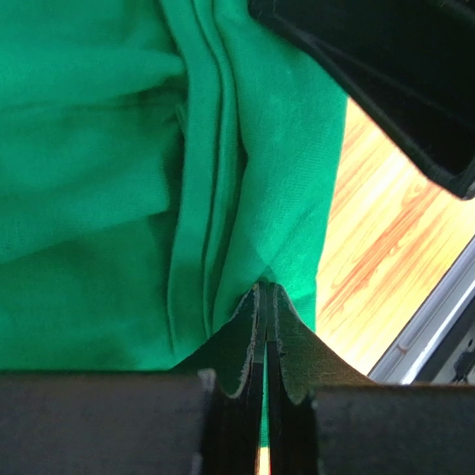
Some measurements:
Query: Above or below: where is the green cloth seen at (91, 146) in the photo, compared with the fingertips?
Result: above
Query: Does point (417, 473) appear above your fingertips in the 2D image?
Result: no
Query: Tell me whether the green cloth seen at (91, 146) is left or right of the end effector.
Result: left
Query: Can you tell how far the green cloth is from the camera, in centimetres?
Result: 10.4
